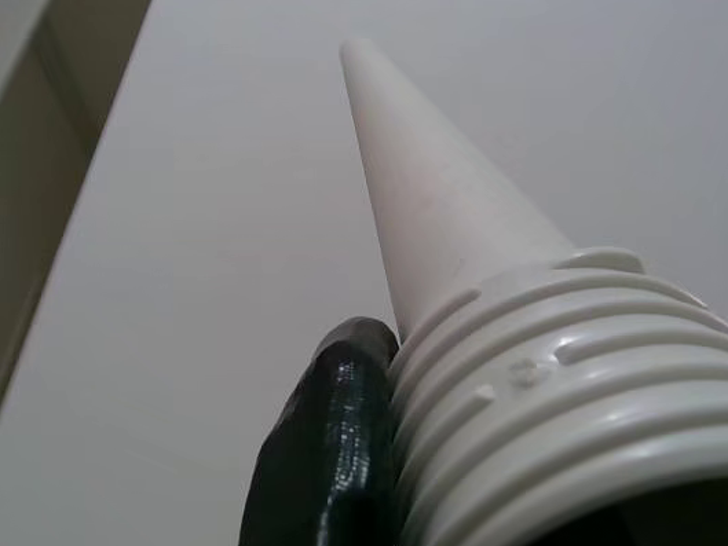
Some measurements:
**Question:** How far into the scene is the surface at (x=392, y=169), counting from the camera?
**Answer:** Depth: 0.115m.

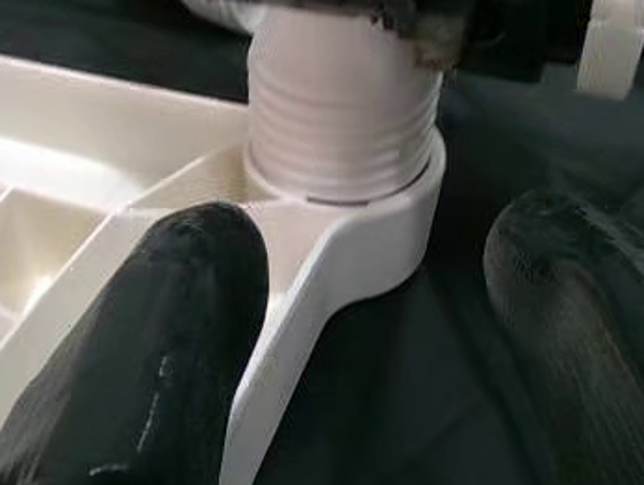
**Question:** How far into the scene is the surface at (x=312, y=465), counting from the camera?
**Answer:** Depth: 0.165m.

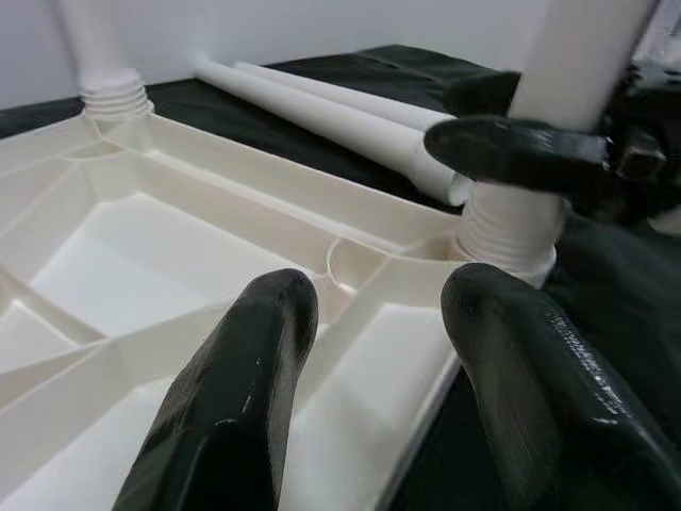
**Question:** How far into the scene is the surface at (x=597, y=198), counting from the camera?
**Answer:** Depth: 0.167m.

